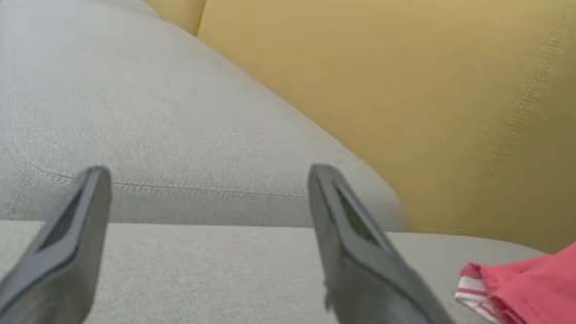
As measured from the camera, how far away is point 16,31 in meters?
0.875

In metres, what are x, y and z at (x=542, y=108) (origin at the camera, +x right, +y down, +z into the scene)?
(0.326, -0.070, 0.703)

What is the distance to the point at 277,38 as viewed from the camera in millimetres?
1168

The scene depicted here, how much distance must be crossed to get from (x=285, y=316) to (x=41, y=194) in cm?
28.5

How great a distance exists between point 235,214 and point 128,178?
0.129 meters

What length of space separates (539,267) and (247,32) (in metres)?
1.046

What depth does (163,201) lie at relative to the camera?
51.4 centimetres

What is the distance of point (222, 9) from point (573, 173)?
1.002 meters

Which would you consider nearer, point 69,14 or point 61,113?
point 61,113

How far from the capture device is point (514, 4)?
73.4 centimetres

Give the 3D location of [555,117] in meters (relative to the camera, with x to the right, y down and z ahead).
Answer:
(0.345, -0.060, 0.710)

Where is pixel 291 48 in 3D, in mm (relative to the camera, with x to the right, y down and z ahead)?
(4, -253, 1118)

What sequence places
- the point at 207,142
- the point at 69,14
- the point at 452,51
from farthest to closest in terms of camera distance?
1. the point at 69,14
2. the point at 452,51
3. the point at 207,142

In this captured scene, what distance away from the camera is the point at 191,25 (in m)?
1.614

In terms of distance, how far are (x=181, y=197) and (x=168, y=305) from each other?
261 mm

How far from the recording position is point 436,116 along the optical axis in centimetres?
78.1

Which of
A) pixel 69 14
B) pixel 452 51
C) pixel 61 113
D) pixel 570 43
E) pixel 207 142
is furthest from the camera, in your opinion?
pixel 69 14

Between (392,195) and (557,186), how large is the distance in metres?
0.234

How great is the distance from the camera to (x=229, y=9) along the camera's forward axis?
140.5 centimetres

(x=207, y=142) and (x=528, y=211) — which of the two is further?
(x=528, y=211)

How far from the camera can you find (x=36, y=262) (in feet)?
0.245

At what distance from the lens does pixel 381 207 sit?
2.283 ft
